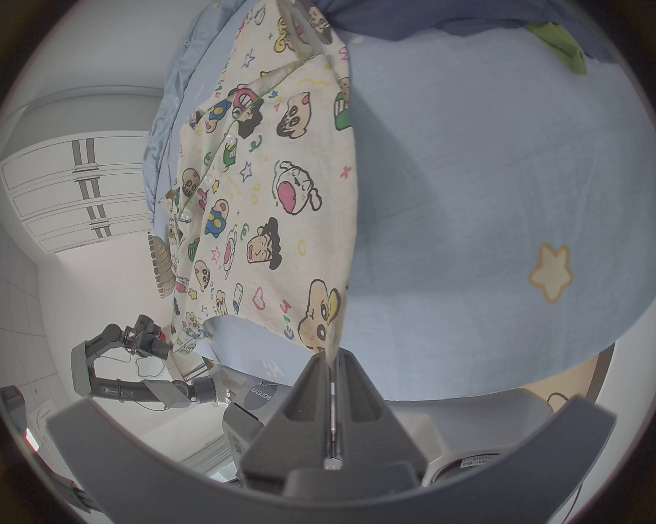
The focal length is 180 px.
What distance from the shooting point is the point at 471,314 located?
9.4 cm

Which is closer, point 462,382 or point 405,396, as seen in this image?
point 462,382

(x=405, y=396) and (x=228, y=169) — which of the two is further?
(x=228, y=169)

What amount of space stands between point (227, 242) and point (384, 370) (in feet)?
0.725

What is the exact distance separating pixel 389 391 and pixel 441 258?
0.428 feet

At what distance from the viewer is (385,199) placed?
11.3cm

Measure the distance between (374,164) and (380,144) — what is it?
0.60 inches

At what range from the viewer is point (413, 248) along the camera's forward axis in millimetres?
109

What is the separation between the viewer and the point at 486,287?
3.41 inches

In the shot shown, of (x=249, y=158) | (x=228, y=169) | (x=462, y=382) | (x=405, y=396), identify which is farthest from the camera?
(x=228, y=169)

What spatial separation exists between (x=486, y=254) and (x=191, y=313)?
0.433 metres

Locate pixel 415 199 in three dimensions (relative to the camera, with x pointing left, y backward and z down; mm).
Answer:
(-56, -102, -40)

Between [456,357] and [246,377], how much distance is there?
0.409 m

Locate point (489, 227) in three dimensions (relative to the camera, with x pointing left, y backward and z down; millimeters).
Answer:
(-95, -80, -21)

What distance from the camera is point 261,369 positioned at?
0.893 ft

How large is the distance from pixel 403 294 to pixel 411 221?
0.051 m

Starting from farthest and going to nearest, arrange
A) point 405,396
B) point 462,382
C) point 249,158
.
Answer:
point 249,158
point 405,396
point 462,382

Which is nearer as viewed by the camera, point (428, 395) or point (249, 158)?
point (428, 395)

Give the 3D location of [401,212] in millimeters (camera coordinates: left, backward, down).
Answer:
(-48, -109, -33)

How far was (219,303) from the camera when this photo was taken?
229mm

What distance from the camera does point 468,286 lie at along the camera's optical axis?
0.093 m

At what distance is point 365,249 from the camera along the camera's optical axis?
0.422 feet

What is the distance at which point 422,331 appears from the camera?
0.377 ft
